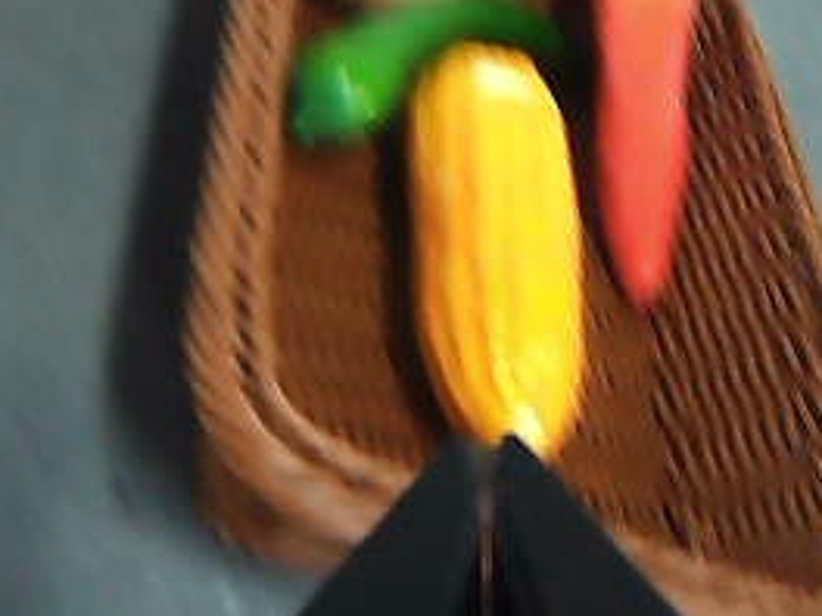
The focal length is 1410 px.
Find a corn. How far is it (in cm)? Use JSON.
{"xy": [496, 210], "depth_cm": 36.6}
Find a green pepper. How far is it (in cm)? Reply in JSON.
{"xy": [356, 73], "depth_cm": 39.7}
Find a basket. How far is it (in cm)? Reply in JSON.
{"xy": [736, 452], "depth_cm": 39.4}
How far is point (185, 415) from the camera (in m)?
0.336
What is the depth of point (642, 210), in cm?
44.6
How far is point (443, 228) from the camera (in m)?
0.367
